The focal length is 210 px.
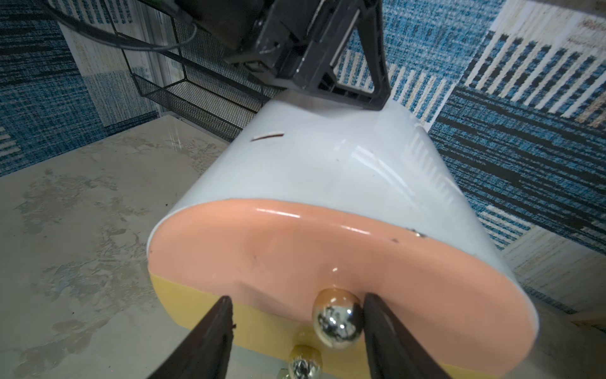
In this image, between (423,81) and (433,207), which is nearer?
(433,207)

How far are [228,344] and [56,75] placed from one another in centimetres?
60.9

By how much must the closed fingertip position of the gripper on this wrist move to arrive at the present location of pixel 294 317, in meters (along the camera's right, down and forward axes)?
(-0.003, 0.015, 0.020)

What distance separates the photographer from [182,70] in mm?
526

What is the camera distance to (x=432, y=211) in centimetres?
9.6

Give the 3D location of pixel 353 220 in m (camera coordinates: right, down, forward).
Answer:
(0.021, 0.012, 0.081)

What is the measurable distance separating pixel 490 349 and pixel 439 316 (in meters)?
0.03

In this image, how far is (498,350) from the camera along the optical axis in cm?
9.4

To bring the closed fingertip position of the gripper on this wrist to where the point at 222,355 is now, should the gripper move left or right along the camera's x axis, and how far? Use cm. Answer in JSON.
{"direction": "left", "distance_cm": 3.1}

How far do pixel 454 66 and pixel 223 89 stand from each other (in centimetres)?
44.8

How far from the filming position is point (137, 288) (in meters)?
0.28

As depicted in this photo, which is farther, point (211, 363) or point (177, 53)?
point (177, 53)

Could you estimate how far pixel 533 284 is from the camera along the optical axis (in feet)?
1.29

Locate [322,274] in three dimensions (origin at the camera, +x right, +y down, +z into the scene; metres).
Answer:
(0.010, 0.035, 0.092)

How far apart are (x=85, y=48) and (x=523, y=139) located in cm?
79.5

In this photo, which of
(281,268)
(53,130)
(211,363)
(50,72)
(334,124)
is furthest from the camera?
(53,130)

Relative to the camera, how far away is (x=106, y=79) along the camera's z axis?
1.587 ft

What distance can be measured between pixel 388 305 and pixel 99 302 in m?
0.34

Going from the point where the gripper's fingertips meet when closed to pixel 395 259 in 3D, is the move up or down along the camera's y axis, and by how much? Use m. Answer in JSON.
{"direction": "up", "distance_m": 0.025}

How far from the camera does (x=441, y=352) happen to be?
4.05 inches

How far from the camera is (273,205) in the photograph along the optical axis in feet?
0.28

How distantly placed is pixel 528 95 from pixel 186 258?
42.3 centimetres

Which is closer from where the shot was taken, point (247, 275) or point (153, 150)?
point (247, 275)

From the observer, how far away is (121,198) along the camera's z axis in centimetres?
37.3

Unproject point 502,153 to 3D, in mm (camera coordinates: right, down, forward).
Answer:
(308, -48, 323)

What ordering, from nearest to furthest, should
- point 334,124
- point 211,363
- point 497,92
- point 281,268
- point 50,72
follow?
point 211,363
point 281,268
point 334,124
point 497,92
point 50,72

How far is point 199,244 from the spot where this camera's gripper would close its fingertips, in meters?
0.05
